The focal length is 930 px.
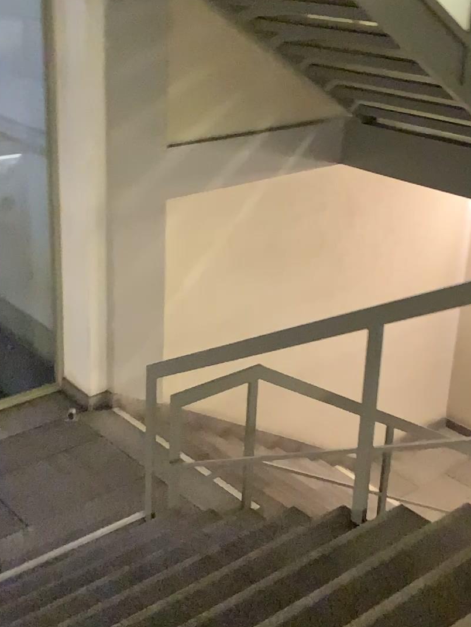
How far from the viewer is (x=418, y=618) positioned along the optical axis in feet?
8.40

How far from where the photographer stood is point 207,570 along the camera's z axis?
12.2 feet

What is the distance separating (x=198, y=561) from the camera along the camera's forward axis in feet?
12.7

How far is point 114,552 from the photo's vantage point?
14.7ft

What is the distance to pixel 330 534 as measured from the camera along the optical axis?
367cm

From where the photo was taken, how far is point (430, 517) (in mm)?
3513
